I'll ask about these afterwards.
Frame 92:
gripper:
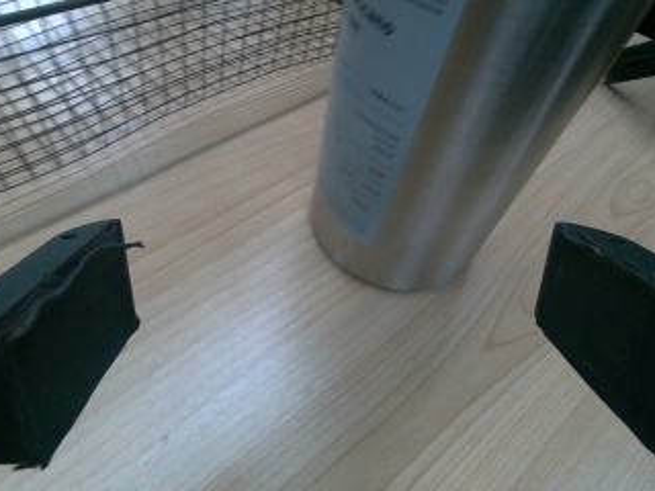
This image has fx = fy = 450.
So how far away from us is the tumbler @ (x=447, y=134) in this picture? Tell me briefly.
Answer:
Around 140 millimeters.
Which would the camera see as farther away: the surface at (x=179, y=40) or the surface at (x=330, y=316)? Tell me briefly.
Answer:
The surface at (x=179, y=40) is the more distant one.
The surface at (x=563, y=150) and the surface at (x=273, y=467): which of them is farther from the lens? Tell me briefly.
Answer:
The surface at (x=563, y=150) is further away.
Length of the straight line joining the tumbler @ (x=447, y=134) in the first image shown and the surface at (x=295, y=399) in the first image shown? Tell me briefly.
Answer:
Around 112 millimeters, point to point.
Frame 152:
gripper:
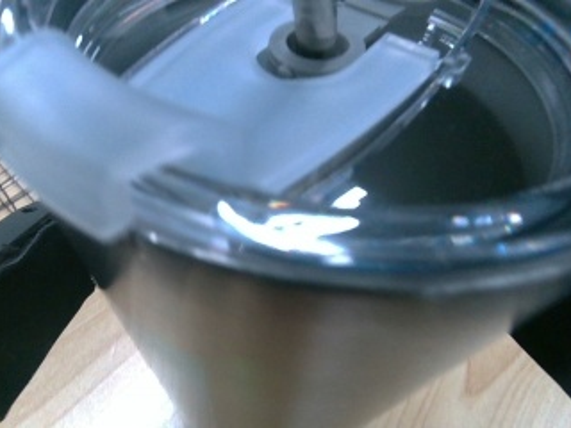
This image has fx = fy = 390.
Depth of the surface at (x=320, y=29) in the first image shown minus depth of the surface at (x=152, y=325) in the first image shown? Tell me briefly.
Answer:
The gap is 154 millimeters.
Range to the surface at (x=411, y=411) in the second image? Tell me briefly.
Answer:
It's 172 millimeters away.
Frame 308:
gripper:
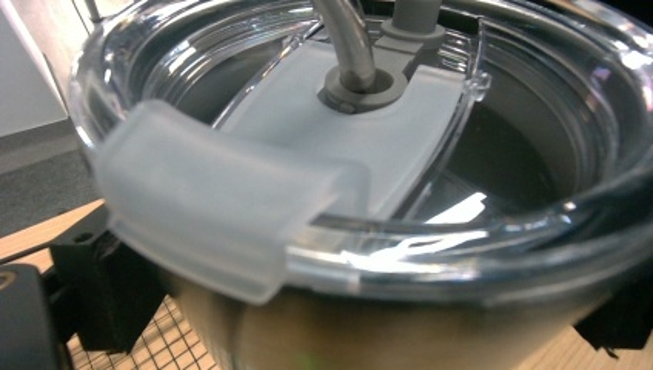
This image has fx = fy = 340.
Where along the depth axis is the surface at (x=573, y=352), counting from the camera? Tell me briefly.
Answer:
Estimated at 282 millimeters.
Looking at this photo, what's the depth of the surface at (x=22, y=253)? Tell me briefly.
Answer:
It's 335 millimeters away.
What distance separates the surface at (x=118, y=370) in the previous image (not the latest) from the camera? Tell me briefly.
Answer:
Approximately 170 millimeters.
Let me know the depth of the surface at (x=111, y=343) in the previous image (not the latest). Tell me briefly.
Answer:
Roughly 176 millimeters from the viewpoint.
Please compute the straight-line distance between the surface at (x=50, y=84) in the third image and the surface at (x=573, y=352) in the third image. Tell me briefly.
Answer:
Approximately 1809 millimeters.
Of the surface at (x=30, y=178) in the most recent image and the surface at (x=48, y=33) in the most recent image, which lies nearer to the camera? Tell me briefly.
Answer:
The surface at (x=30, y=178) in the most recent image is closer to the camera.
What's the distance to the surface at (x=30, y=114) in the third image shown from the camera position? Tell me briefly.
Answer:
1353 millimeters, roughly.
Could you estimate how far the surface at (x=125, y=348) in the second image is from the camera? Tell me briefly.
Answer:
Maybe 176 millimeters.
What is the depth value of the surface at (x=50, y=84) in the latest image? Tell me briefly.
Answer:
Maybe 1358 millimeters.
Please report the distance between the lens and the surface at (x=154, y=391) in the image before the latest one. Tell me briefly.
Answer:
Around 166 millimeters.
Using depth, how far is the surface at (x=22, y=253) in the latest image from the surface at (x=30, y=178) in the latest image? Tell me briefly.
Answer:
My estimate is 1234 millimeters.
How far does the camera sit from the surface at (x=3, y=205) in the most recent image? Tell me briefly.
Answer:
1157 millimeters from the camera.
